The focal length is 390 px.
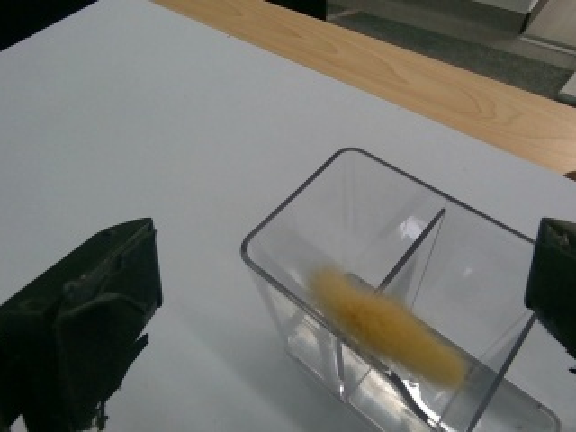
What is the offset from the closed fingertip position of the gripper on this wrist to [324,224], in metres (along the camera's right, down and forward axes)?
(0.001, -0.003, 0.049)

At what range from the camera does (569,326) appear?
7.7cm

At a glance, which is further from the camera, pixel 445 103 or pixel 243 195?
pixel 445 103

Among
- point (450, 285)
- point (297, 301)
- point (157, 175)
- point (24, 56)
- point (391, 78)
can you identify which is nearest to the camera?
point (297, 301)

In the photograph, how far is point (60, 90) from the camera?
1.231ft

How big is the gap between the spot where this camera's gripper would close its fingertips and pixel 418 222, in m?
0.051

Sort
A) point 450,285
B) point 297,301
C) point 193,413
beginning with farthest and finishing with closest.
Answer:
point 193,413 > point 450,285 > point 297,301

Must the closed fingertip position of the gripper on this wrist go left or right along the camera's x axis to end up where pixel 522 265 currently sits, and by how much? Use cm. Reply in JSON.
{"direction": "right", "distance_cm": 6.5}

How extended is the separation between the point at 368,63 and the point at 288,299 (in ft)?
1.065

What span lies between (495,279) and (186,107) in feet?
0.926

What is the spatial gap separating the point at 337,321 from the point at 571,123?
1.114ft

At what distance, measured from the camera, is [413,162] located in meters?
0.273

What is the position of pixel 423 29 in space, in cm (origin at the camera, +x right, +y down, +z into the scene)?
(53.8, -73.7, 151.7)

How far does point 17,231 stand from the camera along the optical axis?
0.282 metres

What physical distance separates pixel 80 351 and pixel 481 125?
12.98 inches

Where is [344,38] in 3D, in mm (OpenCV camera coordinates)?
(60, -187, 409)

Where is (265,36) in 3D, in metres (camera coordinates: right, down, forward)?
(-0.024, -0.196, 0.427)

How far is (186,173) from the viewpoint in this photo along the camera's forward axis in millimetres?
294

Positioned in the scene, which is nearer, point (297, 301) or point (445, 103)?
point (297, 301)

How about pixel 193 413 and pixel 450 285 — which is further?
pixel 193 413

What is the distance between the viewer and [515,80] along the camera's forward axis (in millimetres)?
1295

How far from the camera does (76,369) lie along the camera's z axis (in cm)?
6.4

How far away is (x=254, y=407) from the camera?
195 millimetres

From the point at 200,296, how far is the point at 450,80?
0.289 meters

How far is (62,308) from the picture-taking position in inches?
2.42

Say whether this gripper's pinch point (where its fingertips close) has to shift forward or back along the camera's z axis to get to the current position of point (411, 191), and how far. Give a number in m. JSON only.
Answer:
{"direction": "forward", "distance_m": 0.026}

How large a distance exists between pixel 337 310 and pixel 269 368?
15.9cm
